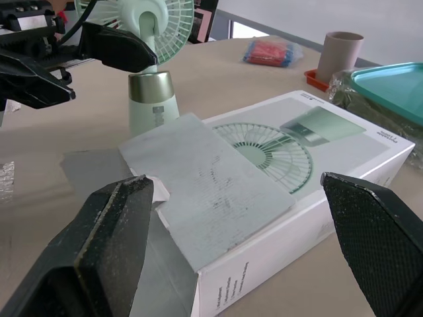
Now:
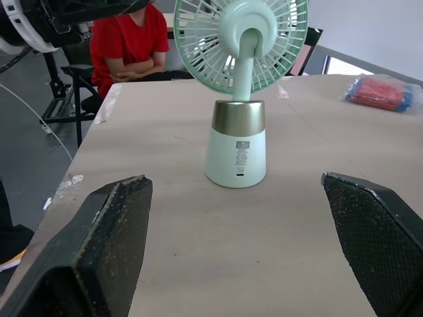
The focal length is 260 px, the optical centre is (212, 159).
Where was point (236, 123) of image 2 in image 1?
[150, 92]
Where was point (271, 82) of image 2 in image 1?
[173, 54]
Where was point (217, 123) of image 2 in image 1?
[133, 95]
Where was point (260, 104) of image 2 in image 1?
[166, 74]
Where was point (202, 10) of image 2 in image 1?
out of view
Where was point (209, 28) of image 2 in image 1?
[110, 11]
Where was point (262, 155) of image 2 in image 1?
[176, 116]
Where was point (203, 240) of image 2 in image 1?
hidden
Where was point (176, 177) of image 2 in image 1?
[106, 147]
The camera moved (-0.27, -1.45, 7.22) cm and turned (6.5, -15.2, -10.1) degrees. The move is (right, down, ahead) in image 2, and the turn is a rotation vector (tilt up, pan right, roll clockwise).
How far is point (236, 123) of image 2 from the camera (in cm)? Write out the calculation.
In image 1: (150, 92)
Lens distortion: small
Without the rotation = (150, 92) rotated by (-6.5, 15.2, 10.1) degrees = (230, 120)
Disparity in x = 230 - 236 = -6 px, too small to triangulate
Depth: about 28.5 cm
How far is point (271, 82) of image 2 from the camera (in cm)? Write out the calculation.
In image 1: (173, 54)
Lens distortion: small
Without the rotation = (173, 54) rotated by (-6.5, 15.2, 10.1) degrees = (258, 88)
Disparity in x = 258 - 271 = -13 px
Pixels from centre = 258 - 212 = 46 px
Depth = (focal length * move right - pixels from centre * move ahead) / disparity = (260 * (-0.27) - 46 * 7.22) / (-13) = (-70.2 - 332.12) / (-13) = -402.32 / (-13) = 30.9 cm
